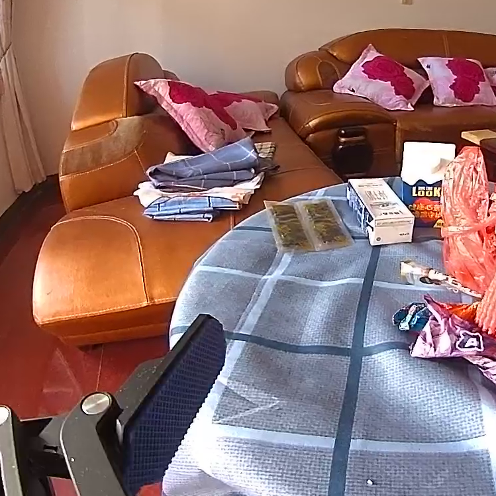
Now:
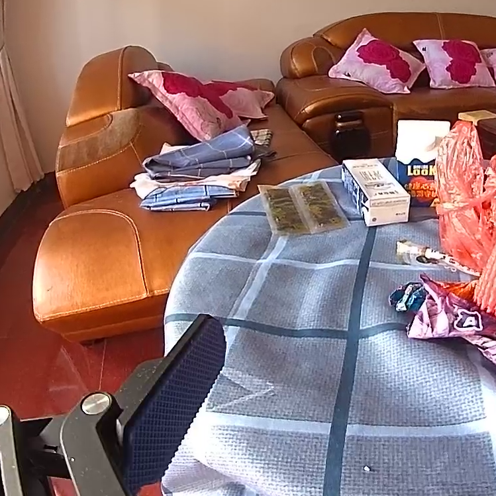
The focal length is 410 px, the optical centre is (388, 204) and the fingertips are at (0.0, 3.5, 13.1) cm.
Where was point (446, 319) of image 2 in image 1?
[449, 339]
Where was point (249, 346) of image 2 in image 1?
[255, 360]
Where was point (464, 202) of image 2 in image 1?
[469, 226]
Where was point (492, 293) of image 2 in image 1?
[493, 316]
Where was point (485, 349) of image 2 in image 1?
[486, 370]
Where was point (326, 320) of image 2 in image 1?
[330, 337]
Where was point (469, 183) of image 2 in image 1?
[474, 207]
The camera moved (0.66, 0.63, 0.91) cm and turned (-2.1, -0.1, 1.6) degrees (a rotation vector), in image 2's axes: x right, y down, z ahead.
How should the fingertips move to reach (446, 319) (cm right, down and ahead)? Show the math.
Same point in image 1: (449, 339)
Lens distortion: small
Corrected for the turn = (449, 339) rotated by (2.1, 0.1, -1.6) degrees = (453, 321)
Parallax in x = 453 - 446 = 7 px, too small to triangulate
Estimated depth ≈ 30.9 cm
Right of the camera ≈ 4.5 cm
Down from the camera ≈ 8.9 cm
Offset = (right, down, depth) - fingertips = (4.5, 8.9, 30.9) - (0.0, 3.5, 13.1) = (4.5, 5.4, 17.8) cm
Between the fingers? no
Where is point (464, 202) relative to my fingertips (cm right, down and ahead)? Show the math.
Same point in image 1: (469, 226)
Lens distortion: small
Corrected for the turn = (469, 226) rotated by (2.1, 0.1, -1.6) degrees = (470, 209)
Parallax in y = 209 - 202 = 7 px, too small to triangulate
Estimated depth ≈ 35.0 cm
Right of the camera = (x - centre x) × depth / focal length = (464 - 388) × 35.0 / 410 = 6.5 cm
Down from the camera = (y - centre y) × depth / focal length = (202 - 204) × 35.0 / 410 = -0.2 cm
Offset = (right, down, depth) - fingertips = (6.5, -0.2, 35.0) - (0.0, 3.5, 13.1) = (6.5, -3.7, 21.9) cm
Between the fingers? no
